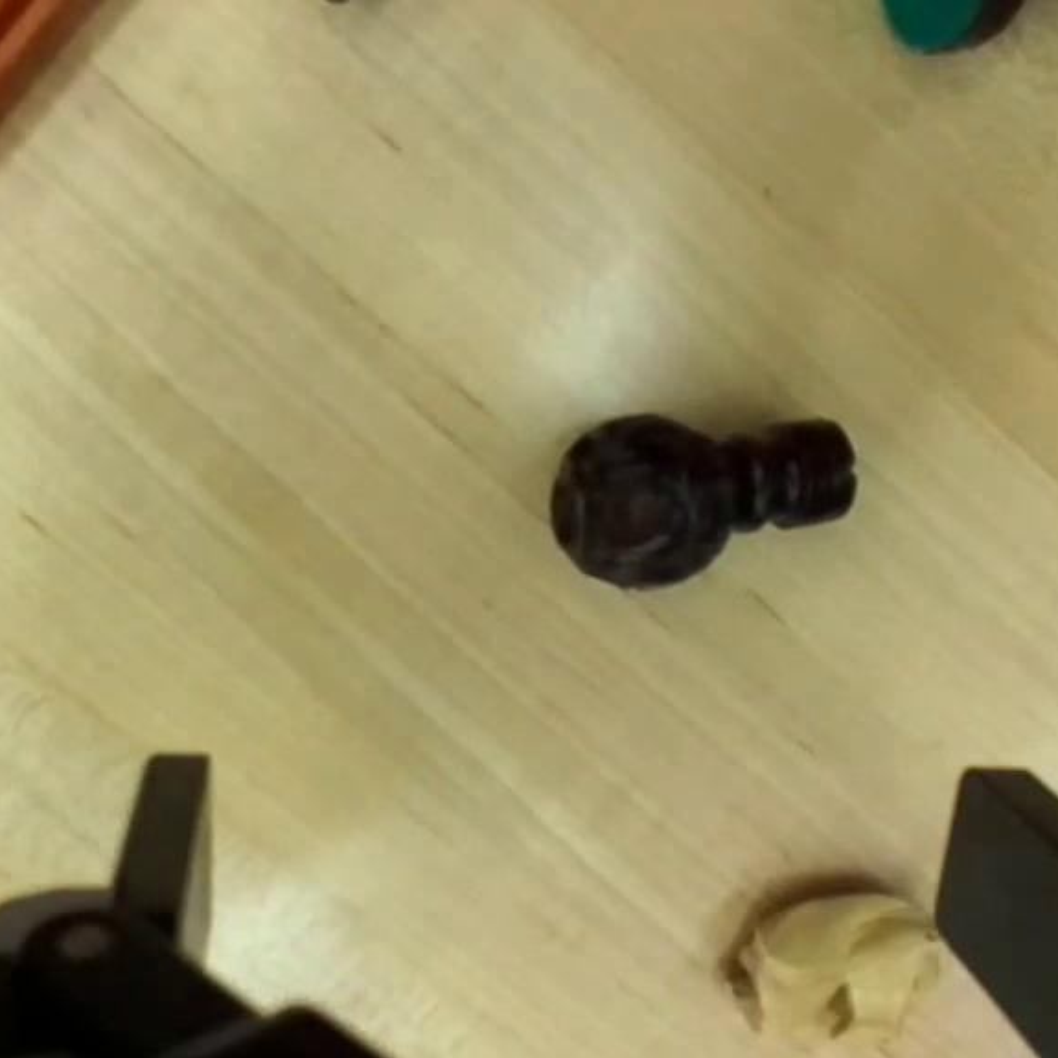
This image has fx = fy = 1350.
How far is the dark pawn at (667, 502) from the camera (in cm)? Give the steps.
True size ≈ 4.6 cm
Endpoints: (552, 502), (852, 502)
Apparent size = 852 - 552 = 300 px
Distance = focal length · true size / apparent size = 1350 · 4.6 / 300 = 20.7 cm
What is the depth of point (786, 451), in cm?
20.2
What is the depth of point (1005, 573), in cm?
22.3
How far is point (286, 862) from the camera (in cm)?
22.9
